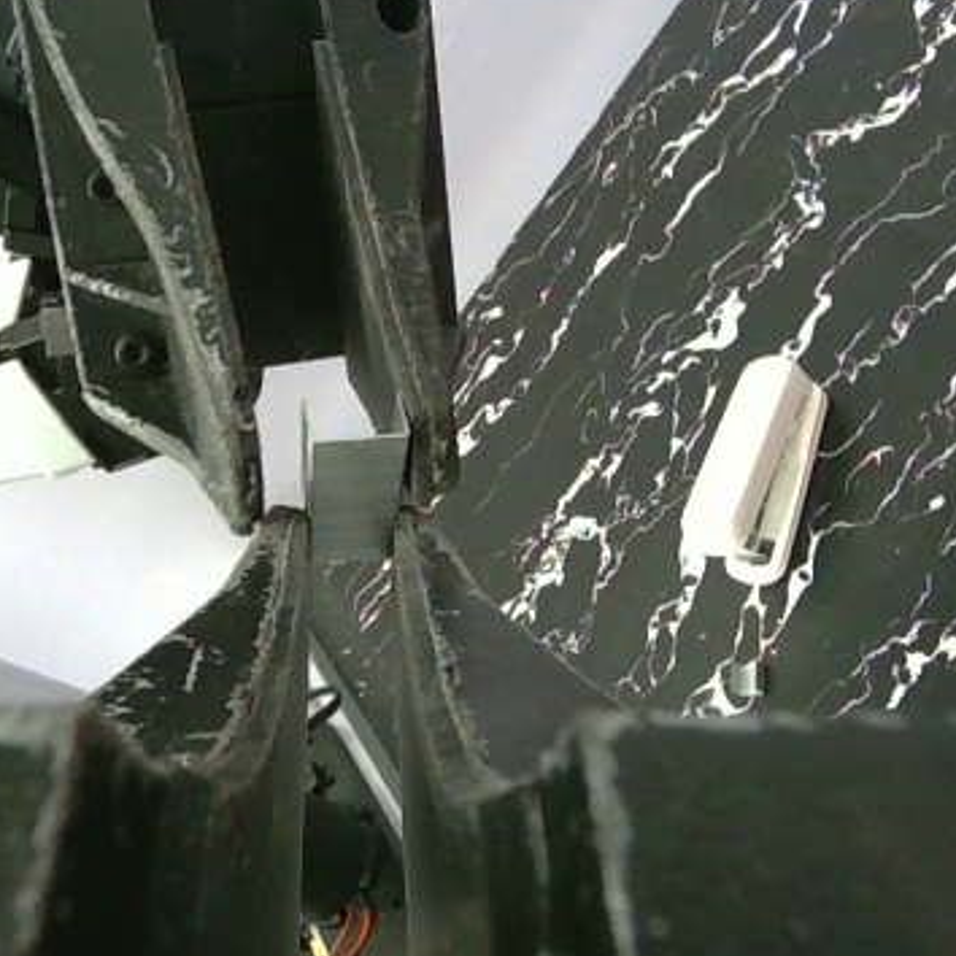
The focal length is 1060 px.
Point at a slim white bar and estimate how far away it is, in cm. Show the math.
Position in the image: (760, 476)
Edge pixels: (707, 453), (808, 482)
Span in pixels = sqrt((808 - 707)**2 + (482 - 453)**2) = 105 px
Real span ~ 5.2 cm
Distance = focal length * real span / span in pixels = 1060 * 5.2 / 105 = 52.5 cm
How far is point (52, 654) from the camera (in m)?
0.85
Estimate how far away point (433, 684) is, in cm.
8.5
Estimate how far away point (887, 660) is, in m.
0.44
